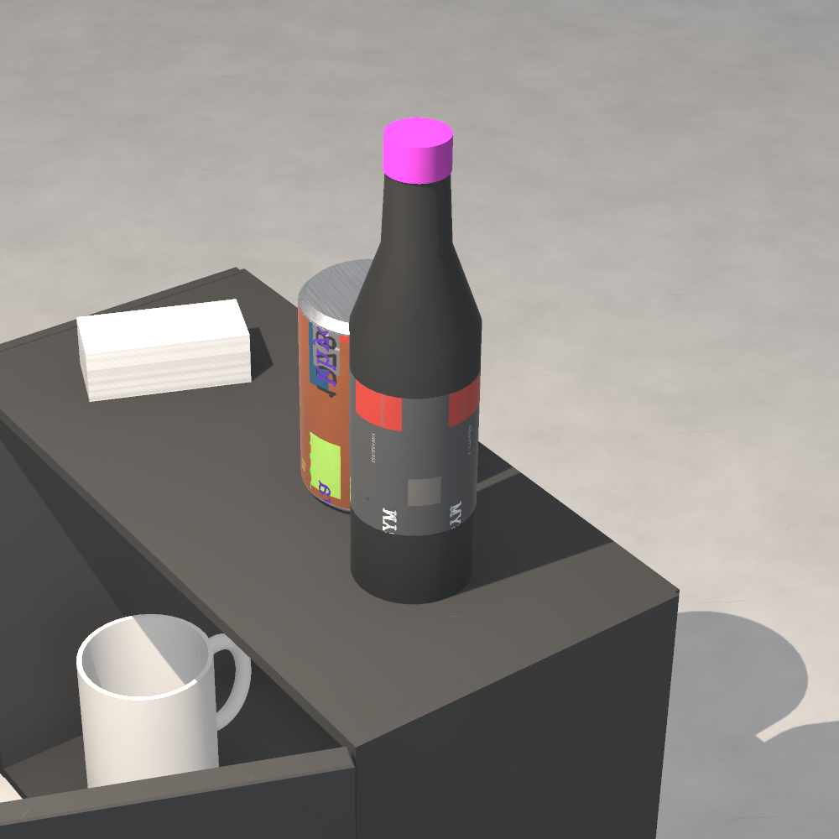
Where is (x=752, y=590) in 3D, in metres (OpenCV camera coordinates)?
(0.235, 0.121, 1.551)

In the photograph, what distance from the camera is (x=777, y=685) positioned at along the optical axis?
146.3 cm

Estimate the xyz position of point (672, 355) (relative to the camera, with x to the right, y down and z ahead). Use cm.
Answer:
(21.0, -5.3, 182.1)

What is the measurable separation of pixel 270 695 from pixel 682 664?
0.279 m

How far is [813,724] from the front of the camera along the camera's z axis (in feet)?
4.694

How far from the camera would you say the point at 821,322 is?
187.0 centimetres

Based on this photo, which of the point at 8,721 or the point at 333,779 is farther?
the point at 8,721

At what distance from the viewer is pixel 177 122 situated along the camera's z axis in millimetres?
2188

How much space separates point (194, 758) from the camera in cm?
131.2

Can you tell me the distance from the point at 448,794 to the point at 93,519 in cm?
39.7

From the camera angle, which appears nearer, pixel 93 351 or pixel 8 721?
pixel 93 351

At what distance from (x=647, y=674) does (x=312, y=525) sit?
0.592 feet

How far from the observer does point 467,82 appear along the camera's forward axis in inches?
89.67

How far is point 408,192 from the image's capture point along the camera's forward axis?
0.939m

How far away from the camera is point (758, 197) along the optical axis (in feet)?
6.776

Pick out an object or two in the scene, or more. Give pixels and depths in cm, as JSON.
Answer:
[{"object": "bottle", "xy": [414, 385], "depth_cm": 97.3}]

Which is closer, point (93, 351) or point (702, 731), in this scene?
point (93, 351)

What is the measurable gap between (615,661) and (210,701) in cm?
35.0
